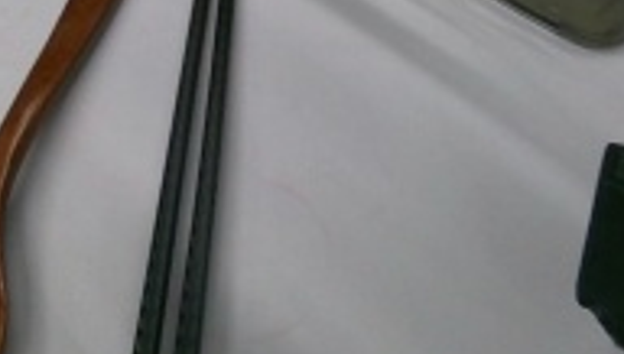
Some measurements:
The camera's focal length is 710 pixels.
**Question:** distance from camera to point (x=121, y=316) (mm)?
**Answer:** approx. 156 millimeters

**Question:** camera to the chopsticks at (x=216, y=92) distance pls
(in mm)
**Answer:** approx. 182 millimeters

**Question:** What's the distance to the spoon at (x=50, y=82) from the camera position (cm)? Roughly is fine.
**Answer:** approx. 18 centimeters

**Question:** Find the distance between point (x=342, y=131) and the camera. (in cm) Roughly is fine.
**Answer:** approx. 18 centimeters

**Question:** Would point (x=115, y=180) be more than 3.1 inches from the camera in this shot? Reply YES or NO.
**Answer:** YES

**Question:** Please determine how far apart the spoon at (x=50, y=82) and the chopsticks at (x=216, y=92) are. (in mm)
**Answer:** approx. 44 millimeters

